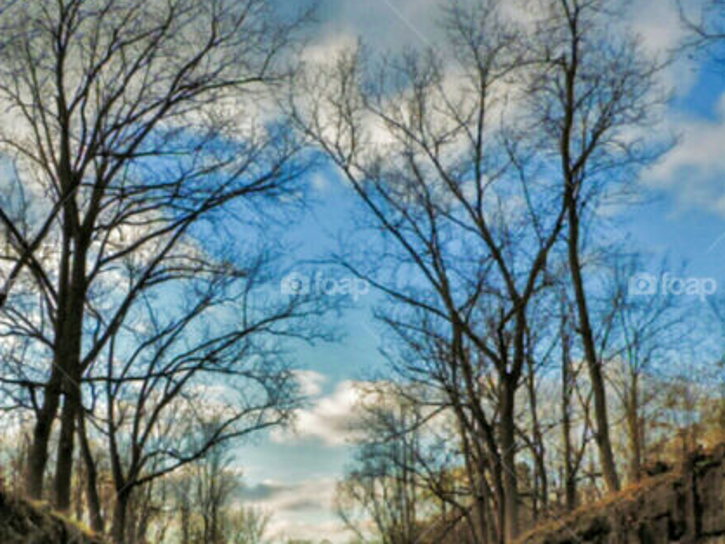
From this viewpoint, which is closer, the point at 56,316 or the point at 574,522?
the point at 574,522

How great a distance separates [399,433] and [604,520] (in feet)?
53.1

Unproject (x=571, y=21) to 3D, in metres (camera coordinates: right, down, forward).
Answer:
(3.85, -4.57, 19.33)

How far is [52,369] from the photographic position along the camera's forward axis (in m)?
16.4

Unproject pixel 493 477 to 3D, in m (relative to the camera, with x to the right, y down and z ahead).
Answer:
(3.09, 4.92, 23.09)

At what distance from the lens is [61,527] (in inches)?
324

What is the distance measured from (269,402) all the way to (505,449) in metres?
5.26

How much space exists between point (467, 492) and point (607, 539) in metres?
21.8

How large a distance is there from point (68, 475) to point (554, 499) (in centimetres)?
2010

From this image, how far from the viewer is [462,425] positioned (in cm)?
2495

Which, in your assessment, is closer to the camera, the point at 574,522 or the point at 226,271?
the point at 574,522

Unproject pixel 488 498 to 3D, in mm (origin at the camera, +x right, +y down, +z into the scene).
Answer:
(3618, 6594, 28053)

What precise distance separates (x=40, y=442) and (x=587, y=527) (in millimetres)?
9588

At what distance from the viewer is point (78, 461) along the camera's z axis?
31.5 m

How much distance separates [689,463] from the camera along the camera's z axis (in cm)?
679

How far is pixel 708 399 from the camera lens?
6.48m

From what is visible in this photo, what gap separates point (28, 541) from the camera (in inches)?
283

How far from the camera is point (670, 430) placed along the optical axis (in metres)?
7.66

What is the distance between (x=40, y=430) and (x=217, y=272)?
19.9ft

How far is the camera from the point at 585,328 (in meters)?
17.0
